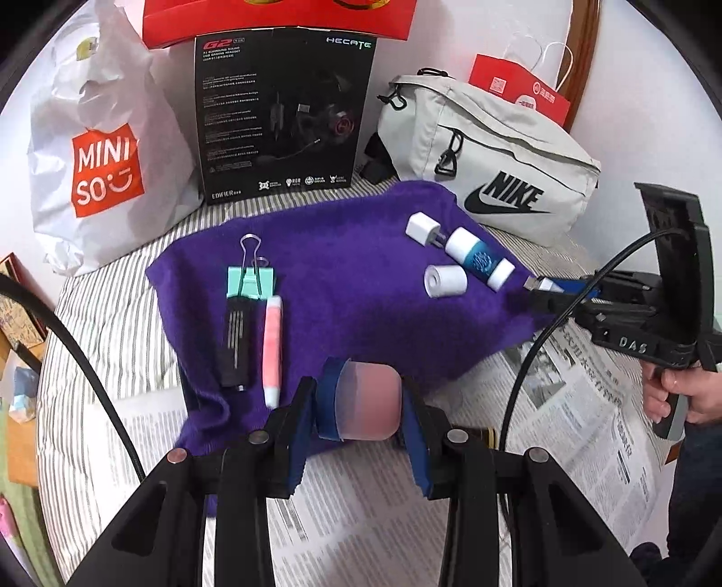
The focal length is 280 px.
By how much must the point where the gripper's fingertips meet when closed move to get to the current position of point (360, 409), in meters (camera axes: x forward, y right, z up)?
(-0.022, 0.002, -0.004)

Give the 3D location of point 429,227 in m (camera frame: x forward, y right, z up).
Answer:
(0.288, 0.080, 0.095)

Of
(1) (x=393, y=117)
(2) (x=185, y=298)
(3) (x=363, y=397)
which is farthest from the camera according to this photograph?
(1) (x=393, y=117)

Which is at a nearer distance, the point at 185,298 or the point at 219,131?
the point at 185,298

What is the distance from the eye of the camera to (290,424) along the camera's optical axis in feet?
0.278

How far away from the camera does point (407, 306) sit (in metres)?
0.245

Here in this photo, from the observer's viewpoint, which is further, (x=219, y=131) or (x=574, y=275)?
(x=574, y=275)

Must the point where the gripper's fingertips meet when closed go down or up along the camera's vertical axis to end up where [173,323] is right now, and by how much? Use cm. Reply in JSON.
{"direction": "up", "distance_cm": 2.8}

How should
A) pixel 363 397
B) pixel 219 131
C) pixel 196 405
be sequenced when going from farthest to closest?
1. pixel 219 131
2. pixel 196 405
3. pixel 363 397

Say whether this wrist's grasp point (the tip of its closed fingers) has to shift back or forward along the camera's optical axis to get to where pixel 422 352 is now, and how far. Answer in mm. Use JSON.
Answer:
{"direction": "forward", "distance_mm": 88}

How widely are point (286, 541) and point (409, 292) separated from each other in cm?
22.8

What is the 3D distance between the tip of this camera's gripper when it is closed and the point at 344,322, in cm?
9.9

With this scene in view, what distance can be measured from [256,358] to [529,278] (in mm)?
232

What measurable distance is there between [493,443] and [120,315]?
0.347m

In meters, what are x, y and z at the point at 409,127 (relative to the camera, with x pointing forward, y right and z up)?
(0.319, 0.074, 0.260)

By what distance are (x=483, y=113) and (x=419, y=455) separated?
0.398 metres

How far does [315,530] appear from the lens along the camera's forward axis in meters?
0.131

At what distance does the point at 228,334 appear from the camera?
0.191 m

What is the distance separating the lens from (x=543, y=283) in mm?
193

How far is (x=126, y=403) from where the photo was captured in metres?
0.150

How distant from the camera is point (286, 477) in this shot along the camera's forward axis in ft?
0.214

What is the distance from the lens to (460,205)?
0.346 meters

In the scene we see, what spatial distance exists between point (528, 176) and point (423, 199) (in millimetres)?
165

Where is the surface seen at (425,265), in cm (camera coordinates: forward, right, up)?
(28.5, 7.3, 5.1)

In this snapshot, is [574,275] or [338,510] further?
[574,275]

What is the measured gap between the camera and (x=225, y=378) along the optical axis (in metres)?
0.171

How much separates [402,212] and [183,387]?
293 millimetres
